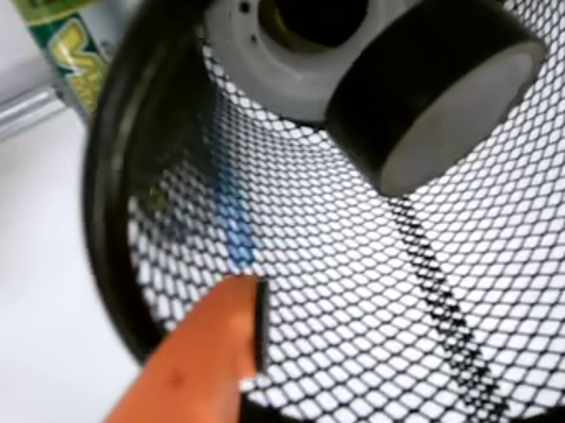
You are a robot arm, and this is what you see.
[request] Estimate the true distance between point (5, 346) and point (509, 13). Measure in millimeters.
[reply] Straight line: 199 millimeters.
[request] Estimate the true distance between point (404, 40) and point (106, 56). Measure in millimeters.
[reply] Straight line: 70 millimeters.
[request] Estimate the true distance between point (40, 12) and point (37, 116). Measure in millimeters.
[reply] Straight line: 36 millimeters.
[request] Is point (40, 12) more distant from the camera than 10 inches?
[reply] No
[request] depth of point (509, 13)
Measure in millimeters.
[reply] Looks like 106 millimeters.
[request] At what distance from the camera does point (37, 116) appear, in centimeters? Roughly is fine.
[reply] It's roughly 15 centimeters from the lens.
